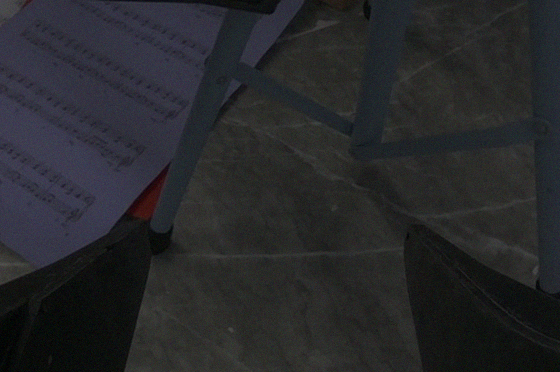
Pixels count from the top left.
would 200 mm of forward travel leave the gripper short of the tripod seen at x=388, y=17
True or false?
false
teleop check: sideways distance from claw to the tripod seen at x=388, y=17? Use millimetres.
49 mm to the right to line up with the tripod seen at x=388, y=17.
